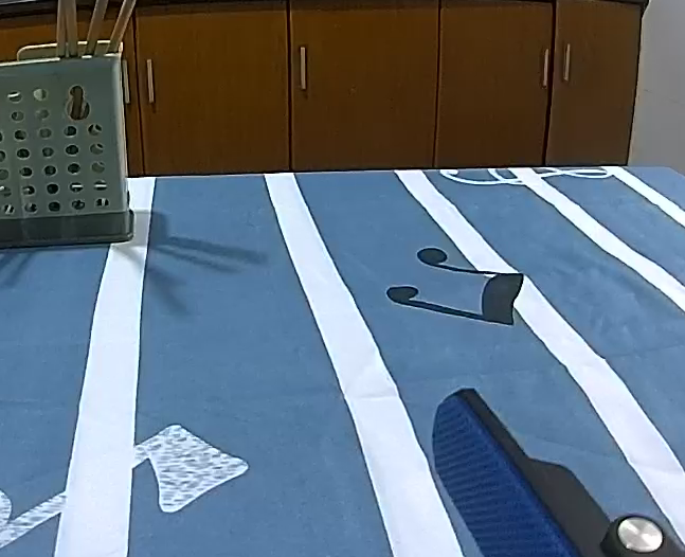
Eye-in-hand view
> Is the separation between the point at (374, 275) and the camera under 20 cm? Write 1 for yes and 0 for no.
0
> Which is nearest the camera out of the point at (206, 442) and the point at (493, 265)? Use a full sentence.
Weighing the point at (206, 442) against the point at (493, 265) for camera distance, the nearer is the point at (206, 442).
> How far apart are the point at (493, 265) and the point at (374, 275) in real space, point to point? [cm] Use a full sentence.
The direct distance between the point at (493, 265) and the point at (374, 275) works out to 9.6 cm.
> What is the distance between the camera and the point at (0, 174)? [cm] Use a full sentence.
From the viewpoint of this photo, the point at (0, 174) is 42.8 cm away.
> how far away is the point at (504, 174) from the camera in this shot
[cm] Use a full sentence.
Along the camera's viewing axis, the point at (504, 174) is 67.6 cm out.
